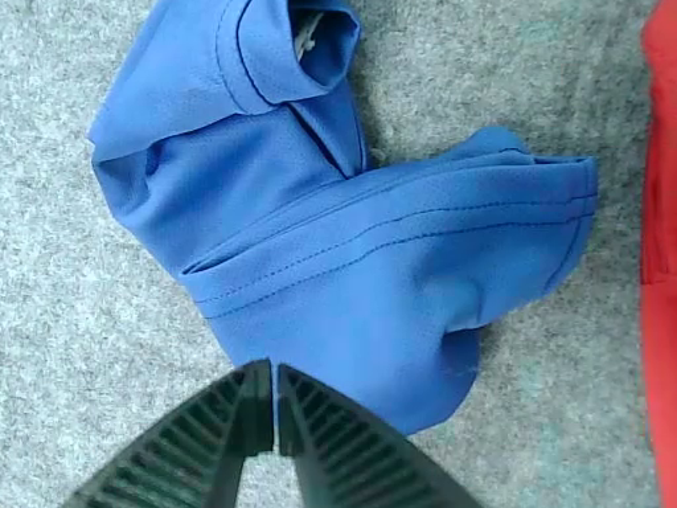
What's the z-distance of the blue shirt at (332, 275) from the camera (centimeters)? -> approximately 19.5 centimeters
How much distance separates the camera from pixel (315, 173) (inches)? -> approximately 8.0 inches
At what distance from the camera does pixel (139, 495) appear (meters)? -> approximately 0.087 meters
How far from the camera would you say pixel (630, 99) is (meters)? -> approximately 0.210 meters
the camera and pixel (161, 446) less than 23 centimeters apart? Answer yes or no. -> yes
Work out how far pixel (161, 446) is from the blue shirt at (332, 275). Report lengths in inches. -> approximately 4.1 inches
